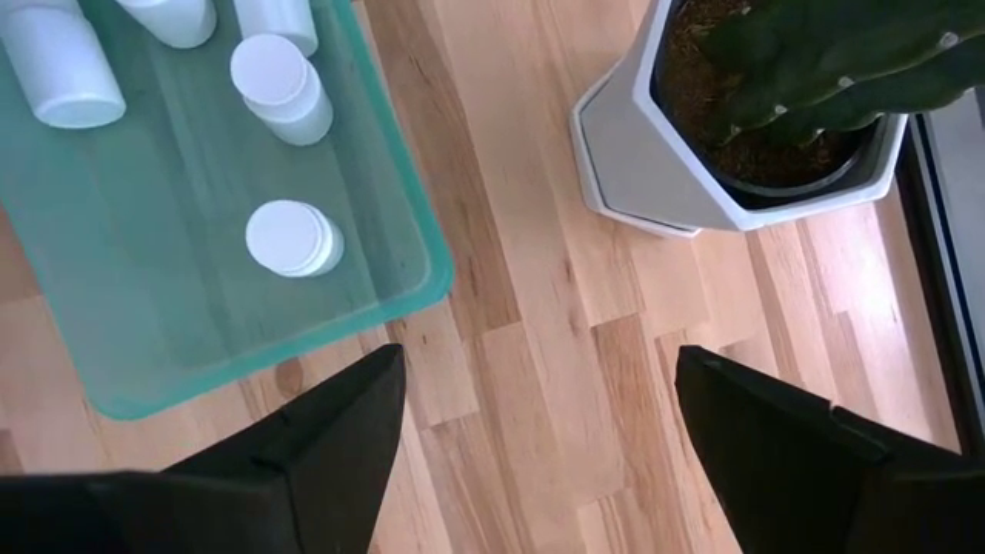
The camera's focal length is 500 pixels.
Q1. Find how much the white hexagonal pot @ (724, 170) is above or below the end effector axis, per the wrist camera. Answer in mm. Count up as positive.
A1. +21

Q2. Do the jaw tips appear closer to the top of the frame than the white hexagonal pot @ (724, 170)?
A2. no

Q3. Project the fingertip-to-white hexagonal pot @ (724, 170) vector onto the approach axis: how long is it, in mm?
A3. 140

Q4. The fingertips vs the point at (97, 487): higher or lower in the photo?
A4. higher

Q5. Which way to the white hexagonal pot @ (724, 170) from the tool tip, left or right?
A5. right

